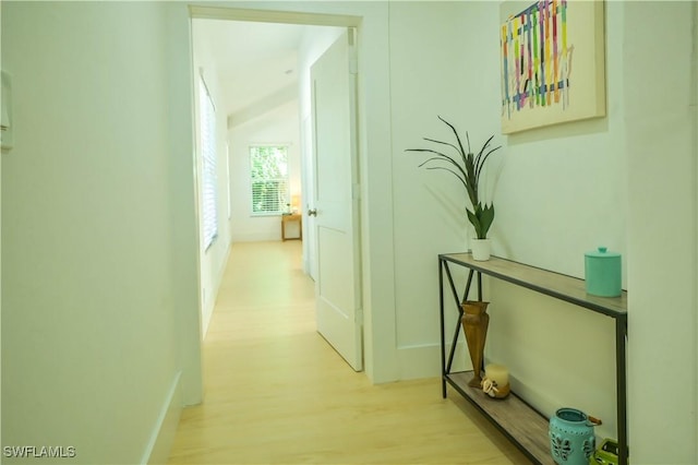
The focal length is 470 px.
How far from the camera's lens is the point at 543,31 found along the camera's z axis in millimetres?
1942

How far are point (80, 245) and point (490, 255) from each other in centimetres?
187

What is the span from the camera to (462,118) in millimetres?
2676

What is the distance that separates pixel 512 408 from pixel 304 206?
461 cm

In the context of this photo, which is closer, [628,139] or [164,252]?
[628,139]

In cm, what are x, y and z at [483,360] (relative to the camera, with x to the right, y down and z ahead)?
(71, 68, 252)

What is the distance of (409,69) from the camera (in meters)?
2.63

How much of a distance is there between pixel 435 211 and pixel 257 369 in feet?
4.77

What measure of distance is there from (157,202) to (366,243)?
1150 mm

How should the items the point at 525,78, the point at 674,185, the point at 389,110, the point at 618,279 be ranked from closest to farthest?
the point at 674,185 < the point at 618,279 < the point at 525,78 < the point at 389,110

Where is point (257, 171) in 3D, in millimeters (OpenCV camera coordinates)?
(-2142, -1424, 11172)

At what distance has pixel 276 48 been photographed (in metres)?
5.84

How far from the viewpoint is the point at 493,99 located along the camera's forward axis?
8.05 ft

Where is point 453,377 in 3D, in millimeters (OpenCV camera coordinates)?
(535, 742, 2438)

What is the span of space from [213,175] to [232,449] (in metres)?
4.07

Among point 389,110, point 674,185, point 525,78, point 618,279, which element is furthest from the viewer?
point 389,110

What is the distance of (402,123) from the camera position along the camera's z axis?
2.64 meters

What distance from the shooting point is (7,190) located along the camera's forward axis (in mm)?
848

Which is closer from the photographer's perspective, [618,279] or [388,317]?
[618,279]

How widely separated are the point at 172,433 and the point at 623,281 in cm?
193

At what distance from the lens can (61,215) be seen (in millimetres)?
1049

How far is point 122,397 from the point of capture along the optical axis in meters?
1.42

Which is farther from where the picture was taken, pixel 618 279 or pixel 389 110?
pixel 389 110
